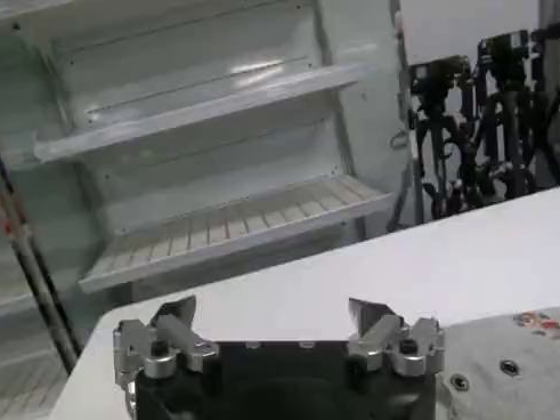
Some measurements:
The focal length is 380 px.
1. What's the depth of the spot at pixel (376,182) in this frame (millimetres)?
1233 millimetres.
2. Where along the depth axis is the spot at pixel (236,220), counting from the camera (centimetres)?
120 centimetres.
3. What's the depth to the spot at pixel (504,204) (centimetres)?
72 centimetres.
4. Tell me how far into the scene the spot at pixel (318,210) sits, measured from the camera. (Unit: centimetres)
114 centimetres.
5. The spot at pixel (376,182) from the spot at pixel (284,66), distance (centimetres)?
53 centimetres.
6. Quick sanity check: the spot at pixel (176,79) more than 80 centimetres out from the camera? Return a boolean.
True
